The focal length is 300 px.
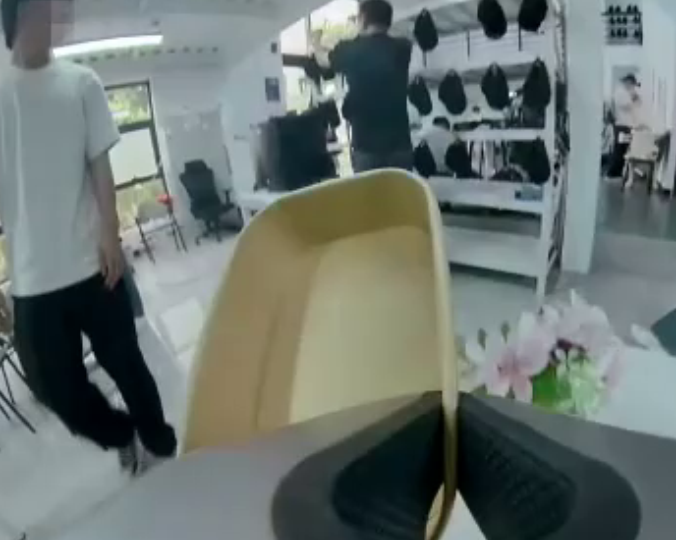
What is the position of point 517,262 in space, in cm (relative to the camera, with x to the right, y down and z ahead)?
(121.8, -3.9, 178.3)

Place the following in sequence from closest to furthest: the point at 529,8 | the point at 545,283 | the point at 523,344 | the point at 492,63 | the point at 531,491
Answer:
the point at 531,491 < the point at 523,344 < the point at 529,8 < the point at 492,63 < the point at 545,283

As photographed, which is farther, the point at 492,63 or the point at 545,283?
the point at 545,283

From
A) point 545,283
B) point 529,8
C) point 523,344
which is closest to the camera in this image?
point 523,344

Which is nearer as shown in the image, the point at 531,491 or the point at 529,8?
the point at 531,491

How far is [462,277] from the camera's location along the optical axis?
84.90 inches

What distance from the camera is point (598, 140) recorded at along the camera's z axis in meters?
1.355

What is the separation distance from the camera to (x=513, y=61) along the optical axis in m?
1.187

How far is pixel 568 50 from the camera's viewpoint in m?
1.234

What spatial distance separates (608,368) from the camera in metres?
0.215

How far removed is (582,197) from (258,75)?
5.596m

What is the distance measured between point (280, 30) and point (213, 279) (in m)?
3.296

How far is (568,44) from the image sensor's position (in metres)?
1.215

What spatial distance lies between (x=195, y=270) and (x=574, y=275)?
12.323ft

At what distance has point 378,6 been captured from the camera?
4.195ft

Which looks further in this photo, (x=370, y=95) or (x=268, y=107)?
(x=268, y=107)

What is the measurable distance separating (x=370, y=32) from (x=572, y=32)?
1.356m

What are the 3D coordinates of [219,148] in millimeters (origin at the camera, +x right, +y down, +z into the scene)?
(-2004, -1896, 4766)

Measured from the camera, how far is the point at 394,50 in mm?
1360

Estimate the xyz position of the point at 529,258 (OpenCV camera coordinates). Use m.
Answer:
(1.328, -0.067, 1.788)

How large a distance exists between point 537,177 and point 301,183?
5.071 ft

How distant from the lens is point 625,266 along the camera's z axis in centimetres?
154.3

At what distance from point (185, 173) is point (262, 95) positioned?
2128 millimetres
